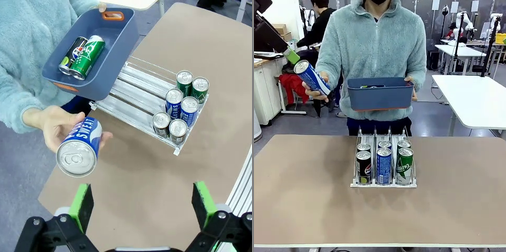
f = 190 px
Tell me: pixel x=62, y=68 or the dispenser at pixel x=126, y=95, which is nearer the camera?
pixel x=62, y=68
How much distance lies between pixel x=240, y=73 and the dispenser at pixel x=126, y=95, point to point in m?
0.472
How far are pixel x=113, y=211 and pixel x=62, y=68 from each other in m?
0.480
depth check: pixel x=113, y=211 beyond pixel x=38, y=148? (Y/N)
N
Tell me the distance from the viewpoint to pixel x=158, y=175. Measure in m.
0.602
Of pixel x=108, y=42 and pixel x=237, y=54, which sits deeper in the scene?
pixel x=237, y=54
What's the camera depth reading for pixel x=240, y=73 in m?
0.647
